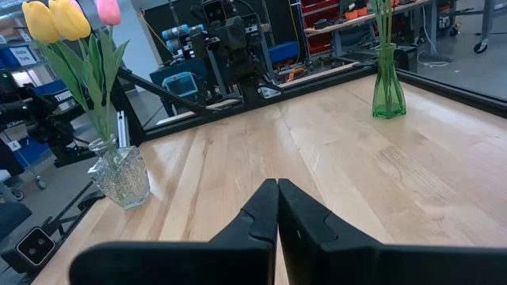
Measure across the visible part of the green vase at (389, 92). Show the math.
True span ≈ 12.8 cm
Edge pixels: (389, 45), (389, 118)
Span in pixels = 118 - 45 = 73 px
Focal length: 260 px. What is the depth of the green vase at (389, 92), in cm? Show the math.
Depth = focal length × true span / span in pixels = 260 × 12.8 / 73 = 45.6 cm
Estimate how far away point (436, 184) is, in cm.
30.5
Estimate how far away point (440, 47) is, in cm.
368.3
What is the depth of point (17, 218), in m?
1.056
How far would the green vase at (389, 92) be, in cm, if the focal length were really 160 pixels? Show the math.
Depth = focal length × true span / span in pixels = 160 × 12.8 / 73 = 28.1 cm
